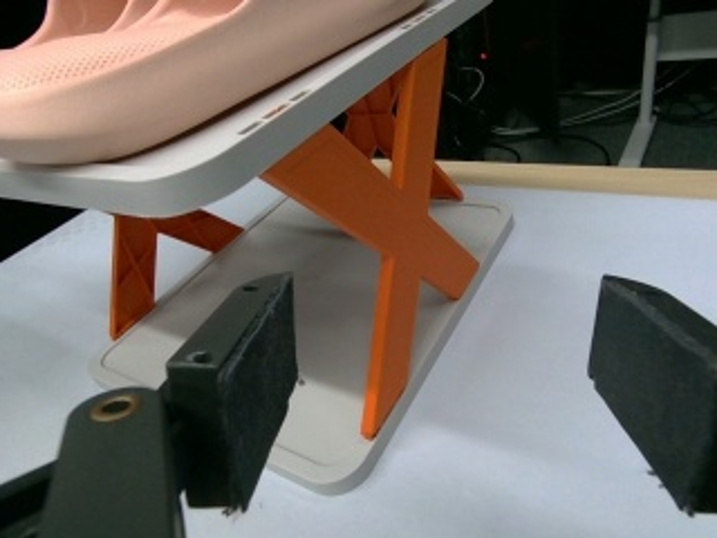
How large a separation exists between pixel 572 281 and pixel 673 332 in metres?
0.26

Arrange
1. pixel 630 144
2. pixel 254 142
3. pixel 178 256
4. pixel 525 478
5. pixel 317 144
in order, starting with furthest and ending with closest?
pixel 630 144
pixel 178 256
pixel 525 478
pixel 317 144
pixel 254 142

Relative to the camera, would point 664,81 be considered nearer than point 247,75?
No

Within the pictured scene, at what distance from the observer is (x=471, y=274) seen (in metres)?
0.32

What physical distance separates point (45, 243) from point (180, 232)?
0.29 m

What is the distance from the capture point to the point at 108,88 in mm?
162

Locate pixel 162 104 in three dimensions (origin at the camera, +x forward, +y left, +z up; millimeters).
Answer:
(171, 66, 56)

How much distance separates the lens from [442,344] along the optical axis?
29.8 centimetres

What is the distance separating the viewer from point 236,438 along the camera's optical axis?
7.3 centimetres

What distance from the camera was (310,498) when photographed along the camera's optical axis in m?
0.24

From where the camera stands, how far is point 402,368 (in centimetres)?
25.8

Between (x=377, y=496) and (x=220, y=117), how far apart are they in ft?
0.61

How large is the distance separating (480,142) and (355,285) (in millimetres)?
1803

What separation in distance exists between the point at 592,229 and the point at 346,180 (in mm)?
233

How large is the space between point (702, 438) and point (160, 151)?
170 millimetres

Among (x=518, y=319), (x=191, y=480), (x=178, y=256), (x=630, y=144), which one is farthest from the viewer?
(x=630, y=144)

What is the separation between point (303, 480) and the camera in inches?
9.66

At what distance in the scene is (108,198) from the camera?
0.520 feet

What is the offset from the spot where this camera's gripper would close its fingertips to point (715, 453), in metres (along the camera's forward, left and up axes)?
(-0.047, -0.032, -0.019)

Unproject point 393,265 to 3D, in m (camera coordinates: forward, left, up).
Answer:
(0.235, -0.017, 0.002)

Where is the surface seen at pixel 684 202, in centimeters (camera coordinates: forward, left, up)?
(34.3, -24.3, 4.9)

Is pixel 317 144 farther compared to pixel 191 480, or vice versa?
pixel 317 144

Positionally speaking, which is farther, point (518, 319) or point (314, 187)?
point (518, 319)

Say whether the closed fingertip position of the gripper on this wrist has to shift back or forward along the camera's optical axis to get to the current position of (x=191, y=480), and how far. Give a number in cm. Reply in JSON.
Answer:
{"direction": "back", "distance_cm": 3.9}

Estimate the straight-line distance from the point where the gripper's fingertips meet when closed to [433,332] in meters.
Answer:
0.19

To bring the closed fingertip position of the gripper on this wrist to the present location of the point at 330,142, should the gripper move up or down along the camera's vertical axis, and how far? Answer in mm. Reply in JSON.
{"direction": "up", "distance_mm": 55}

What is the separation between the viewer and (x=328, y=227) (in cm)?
43.3
